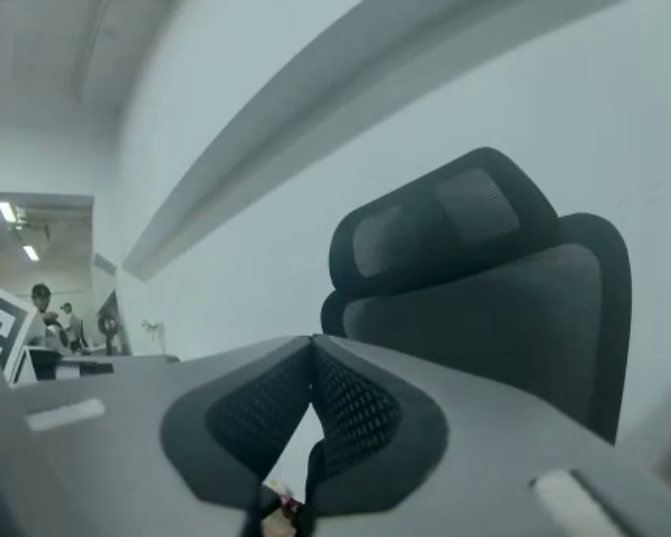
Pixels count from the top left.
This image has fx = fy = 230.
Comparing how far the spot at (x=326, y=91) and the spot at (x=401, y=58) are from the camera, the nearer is the spot at (x=401, y=58).
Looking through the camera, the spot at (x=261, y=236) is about 0.703 metres away.
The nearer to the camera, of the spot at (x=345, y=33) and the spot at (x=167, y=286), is the spot at (x=345, y=33).
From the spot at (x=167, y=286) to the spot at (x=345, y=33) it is 1.440 metres.
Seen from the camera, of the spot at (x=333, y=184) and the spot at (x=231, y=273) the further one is the spot at (x=231, y=273).
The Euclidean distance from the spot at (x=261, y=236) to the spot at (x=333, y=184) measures 0.295 metres.
